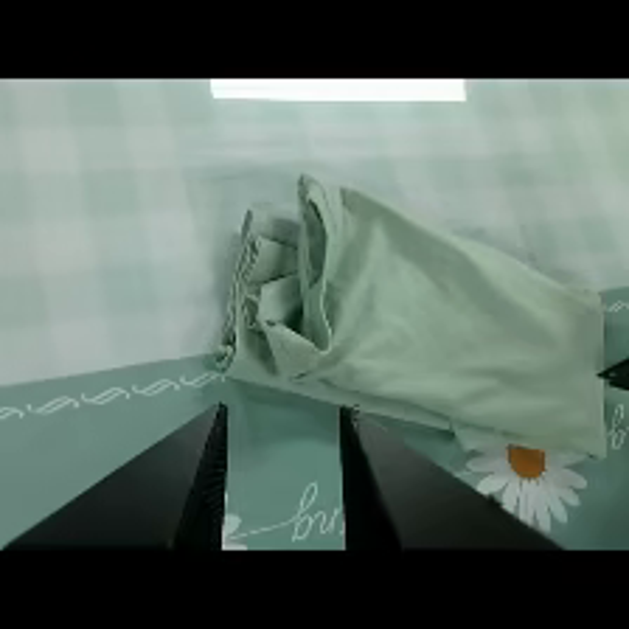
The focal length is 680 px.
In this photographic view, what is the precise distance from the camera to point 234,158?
1.825 feet

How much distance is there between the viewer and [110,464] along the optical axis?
44.9cm

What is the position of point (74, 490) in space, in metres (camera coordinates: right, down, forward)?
(-0.141, 0.106, 0.435)

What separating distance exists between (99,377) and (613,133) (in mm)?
606

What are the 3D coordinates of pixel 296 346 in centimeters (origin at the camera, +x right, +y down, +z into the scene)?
(0.2, 1.6, 48.7)

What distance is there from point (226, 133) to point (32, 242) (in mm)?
184

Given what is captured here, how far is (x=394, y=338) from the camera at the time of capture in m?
0.526

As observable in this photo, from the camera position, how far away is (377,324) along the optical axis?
52.2 cm

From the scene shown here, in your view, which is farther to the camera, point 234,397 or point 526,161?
point 526,161

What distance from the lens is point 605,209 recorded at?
69.4 cm

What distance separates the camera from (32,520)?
421 mm

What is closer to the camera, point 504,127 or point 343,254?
point 343,254

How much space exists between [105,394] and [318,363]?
152 mm

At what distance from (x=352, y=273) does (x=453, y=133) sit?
22.1cm

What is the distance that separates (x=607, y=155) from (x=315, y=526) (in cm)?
51.4

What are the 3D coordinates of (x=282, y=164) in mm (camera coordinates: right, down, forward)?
(-9, -136, 571)

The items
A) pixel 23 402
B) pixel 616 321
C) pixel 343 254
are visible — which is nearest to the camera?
pixel 23 402

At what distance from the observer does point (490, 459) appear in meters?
0.556

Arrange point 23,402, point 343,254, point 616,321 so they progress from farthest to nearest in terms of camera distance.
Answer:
point 616,321 > point 343,254 > point 23,402

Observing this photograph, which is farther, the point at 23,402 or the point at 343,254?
the point at 343,254

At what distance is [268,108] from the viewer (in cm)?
58.5

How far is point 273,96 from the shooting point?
1.936 feet

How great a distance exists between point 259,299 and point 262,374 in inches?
2.24
